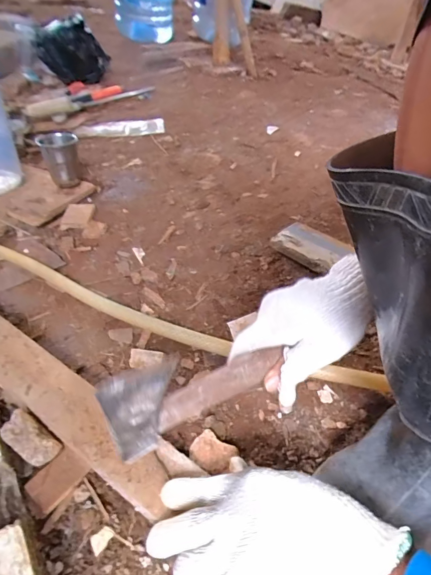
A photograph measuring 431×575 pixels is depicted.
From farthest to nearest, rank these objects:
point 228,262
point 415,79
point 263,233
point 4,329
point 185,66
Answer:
1. point 185,66
2. point 263,233
3. point 228,262
4. point 4,329
5. point 415,79

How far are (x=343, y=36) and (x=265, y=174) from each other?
2.21m

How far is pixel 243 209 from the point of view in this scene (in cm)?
69.7

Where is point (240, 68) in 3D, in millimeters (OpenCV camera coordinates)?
(94, -823, 1315)

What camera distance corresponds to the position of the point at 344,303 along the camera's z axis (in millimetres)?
317

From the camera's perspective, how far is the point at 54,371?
396 millimetres

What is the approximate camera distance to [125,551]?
0.31 metres

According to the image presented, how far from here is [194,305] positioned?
525 millimetres

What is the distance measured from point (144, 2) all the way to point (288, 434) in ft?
6.32

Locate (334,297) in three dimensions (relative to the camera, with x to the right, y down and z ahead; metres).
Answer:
(0.109, 0.009, 0.319)

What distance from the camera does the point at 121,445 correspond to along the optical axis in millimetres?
257

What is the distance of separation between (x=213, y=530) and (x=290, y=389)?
0.13m

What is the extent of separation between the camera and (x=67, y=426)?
0.35 metres

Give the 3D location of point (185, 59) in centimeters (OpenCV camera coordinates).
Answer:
(-11.8, -88.3, 135.2)

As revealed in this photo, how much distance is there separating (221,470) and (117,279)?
331 millimetres

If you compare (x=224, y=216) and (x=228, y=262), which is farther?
(x=224, y=216)

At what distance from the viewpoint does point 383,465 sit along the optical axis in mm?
315

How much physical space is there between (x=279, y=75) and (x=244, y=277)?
3.512 feet

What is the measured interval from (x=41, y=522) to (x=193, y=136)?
0.86 m

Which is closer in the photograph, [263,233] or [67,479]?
[67,479]

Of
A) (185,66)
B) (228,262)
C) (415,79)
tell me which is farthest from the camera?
(185,66)

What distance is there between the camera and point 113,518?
1.072ft

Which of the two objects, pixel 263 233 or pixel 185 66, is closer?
pixel 263 233
